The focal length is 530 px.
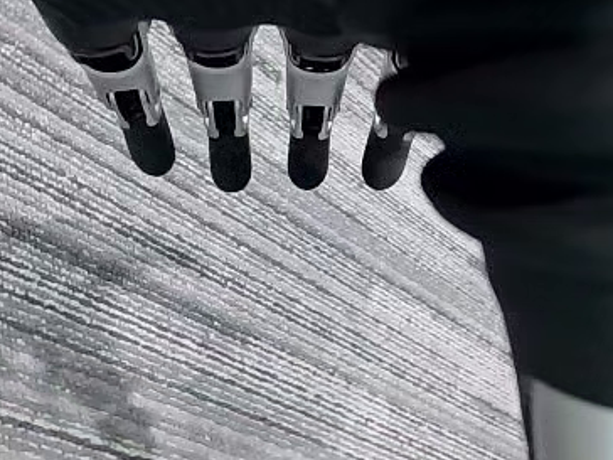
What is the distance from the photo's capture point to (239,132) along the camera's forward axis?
0.187 meters

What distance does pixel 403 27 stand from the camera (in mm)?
58

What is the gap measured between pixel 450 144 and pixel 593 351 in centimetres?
2.4

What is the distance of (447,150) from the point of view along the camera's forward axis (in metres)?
0.059

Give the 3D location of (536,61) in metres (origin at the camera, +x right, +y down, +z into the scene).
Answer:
(0.019, -0.014, 0.047)

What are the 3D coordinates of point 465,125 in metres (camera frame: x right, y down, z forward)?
(0.015, -0.010, 0.054)

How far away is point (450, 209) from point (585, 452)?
1.24 inches

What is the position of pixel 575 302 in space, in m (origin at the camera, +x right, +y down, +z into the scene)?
(0.023, 0.006, 0.048)

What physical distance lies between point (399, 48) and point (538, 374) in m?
0.038

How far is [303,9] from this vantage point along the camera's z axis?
8.3cm

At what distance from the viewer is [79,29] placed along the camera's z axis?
105mm

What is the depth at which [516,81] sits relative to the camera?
0.048 m

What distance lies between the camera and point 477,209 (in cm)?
5.5

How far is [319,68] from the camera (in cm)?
13.1

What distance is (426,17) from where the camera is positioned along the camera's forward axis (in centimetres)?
5.4

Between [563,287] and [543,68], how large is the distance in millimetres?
18
